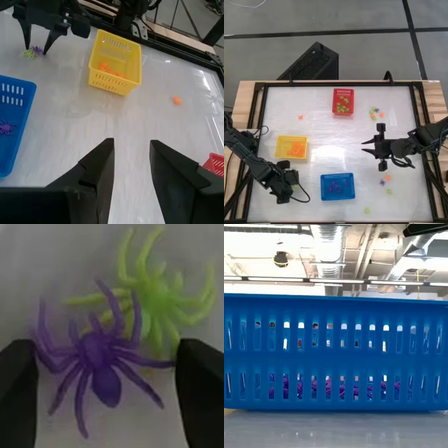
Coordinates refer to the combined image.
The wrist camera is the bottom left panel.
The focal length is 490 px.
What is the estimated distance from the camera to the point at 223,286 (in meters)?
0.111

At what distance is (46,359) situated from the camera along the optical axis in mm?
103

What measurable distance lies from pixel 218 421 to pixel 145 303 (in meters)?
0.031

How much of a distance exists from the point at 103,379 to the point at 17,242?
0.034m

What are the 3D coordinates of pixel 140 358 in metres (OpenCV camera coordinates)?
(0.006, 0.004, 0.108)

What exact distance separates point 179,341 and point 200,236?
0.023 metres

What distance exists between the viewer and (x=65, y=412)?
0.108 m

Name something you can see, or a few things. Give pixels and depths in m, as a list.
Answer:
- light green spider (156, 289): 0.107 m
- purple spider decoration (93, 353): 0.106 m

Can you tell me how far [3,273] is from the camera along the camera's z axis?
9.6cm

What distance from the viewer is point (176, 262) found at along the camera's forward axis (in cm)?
10.7

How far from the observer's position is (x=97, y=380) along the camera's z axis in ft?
0.352

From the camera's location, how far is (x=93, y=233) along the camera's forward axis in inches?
3.93

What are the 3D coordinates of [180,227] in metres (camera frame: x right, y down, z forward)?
(0.014, -0.023, 0.105)

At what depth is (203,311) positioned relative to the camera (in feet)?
0.365
